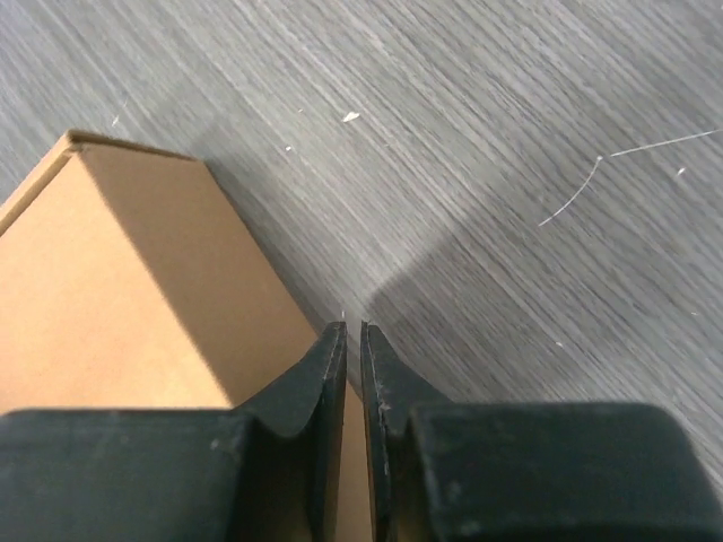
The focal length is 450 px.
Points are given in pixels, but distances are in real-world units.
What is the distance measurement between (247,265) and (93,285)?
5.1 centimetres

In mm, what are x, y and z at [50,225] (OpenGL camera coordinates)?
(-97, 16, -140)

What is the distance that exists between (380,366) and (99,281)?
9.2 cm

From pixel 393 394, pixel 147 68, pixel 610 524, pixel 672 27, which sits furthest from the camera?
pixel 147 68

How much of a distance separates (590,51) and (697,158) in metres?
0.05

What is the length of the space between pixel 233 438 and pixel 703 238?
0.512 feet

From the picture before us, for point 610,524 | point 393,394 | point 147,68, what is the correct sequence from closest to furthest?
point 610,524
point 393,394
point 147,68

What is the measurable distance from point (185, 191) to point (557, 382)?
14.8 centimetres

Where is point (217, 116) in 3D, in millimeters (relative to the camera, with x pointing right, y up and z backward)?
(-56, 65, -179)

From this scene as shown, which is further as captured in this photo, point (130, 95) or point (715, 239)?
point (130, 95)

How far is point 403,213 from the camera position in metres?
0.16

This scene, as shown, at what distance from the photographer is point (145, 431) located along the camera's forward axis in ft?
0.11

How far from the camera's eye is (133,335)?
13.5cm

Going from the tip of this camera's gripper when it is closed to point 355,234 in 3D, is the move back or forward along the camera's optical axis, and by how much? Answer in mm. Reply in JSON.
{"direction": "forward", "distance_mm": 19}

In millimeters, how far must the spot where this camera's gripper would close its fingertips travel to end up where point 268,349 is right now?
28

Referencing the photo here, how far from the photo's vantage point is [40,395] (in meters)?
0.14

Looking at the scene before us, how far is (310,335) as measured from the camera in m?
0.17

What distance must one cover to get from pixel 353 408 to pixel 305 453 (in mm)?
117

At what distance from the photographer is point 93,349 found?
0.14 metres

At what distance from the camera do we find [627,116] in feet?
0.45

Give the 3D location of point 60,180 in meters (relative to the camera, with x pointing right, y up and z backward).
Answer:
(-0.092, 0.030, -0.137)

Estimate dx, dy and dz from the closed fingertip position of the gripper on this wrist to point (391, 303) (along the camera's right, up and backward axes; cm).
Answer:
(1.6, 0.8, -1.8)

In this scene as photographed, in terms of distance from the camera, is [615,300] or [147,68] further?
[147,68]

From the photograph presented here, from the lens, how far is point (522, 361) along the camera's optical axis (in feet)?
0.51

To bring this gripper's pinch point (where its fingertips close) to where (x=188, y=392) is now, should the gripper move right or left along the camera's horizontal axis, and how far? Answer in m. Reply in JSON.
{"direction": "left", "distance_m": 0.047}

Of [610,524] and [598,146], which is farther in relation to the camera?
[598,146]

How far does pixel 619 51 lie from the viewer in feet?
0.45
